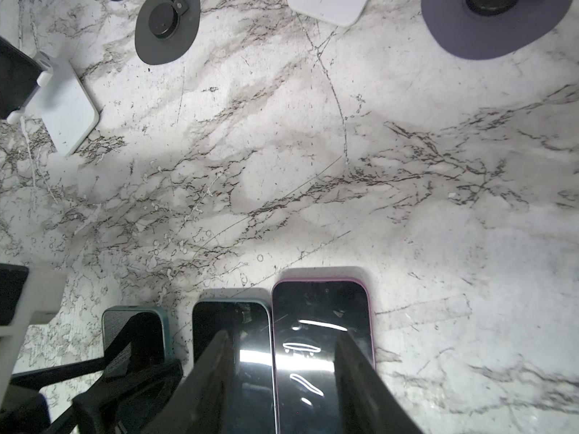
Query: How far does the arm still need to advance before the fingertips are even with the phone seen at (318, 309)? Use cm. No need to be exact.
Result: That'd be 6 centimetres.
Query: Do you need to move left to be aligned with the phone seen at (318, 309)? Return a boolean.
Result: False
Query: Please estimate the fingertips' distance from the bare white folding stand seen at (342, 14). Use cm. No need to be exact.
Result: Estimated at 22 centimetres.
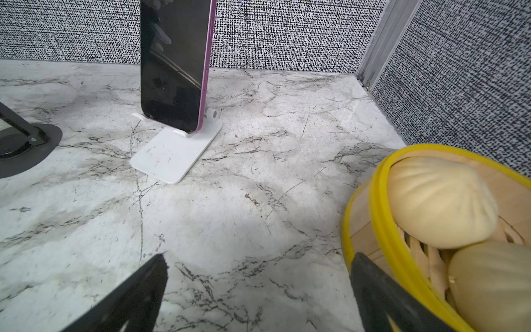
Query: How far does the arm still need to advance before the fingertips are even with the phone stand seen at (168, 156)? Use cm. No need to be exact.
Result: That'd be 14 centimetres.
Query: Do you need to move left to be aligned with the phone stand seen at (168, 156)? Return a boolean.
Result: True
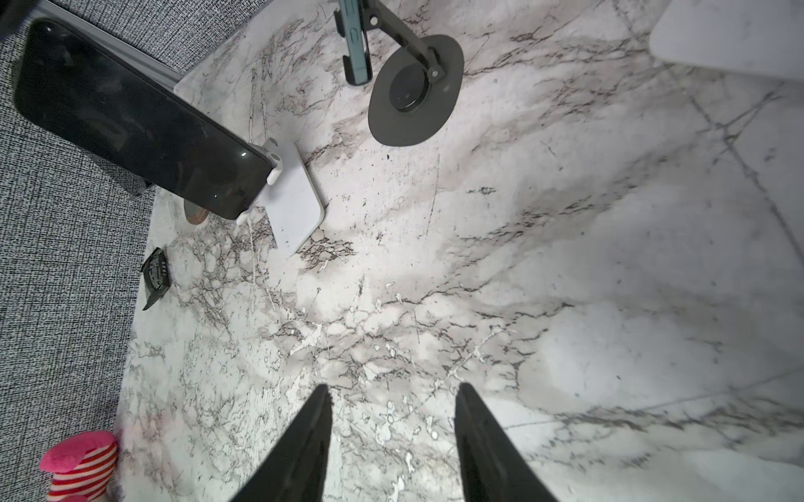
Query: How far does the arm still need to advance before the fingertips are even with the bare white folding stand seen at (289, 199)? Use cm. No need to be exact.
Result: That'd be 21 centimetres.
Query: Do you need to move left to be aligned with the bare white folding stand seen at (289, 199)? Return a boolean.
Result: True
